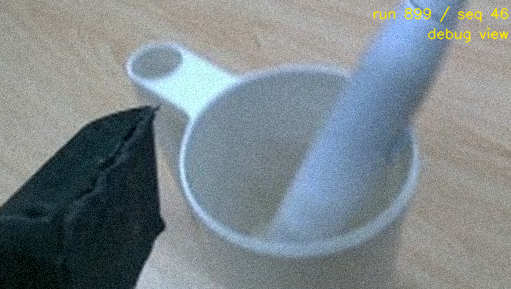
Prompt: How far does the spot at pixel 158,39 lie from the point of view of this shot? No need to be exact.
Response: 15 inches

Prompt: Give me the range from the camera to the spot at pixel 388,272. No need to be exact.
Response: 8 inches

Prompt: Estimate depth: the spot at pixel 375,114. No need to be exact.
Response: 6 inches

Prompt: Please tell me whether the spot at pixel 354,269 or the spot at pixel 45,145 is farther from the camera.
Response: the spot at pixel 45,145

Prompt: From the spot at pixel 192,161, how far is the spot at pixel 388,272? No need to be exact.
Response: 3 inches

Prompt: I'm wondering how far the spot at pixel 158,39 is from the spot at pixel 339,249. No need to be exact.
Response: 10 inches

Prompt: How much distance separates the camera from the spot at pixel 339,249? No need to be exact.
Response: 7 inches

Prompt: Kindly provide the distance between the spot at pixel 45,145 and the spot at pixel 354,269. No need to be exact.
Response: 8 inches

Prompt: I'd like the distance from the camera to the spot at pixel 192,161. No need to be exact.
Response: 7 inches

